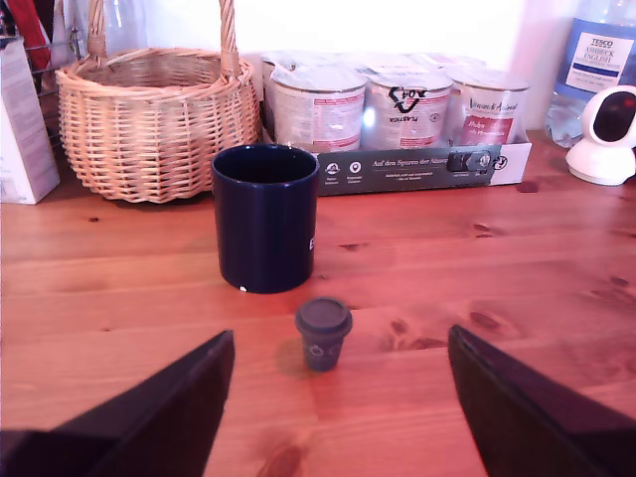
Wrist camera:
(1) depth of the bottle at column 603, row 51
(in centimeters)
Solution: 60.0 centimeters
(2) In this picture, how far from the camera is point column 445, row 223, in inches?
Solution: 18.7 inches
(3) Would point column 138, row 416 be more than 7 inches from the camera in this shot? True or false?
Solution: false
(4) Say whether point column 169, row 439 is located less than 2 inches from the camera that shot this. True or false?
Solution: false
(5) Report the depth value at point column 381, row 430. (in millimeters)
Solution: 262 millimeters
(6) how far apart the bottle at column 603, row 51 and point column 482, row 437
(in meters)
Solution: 0.668 meters
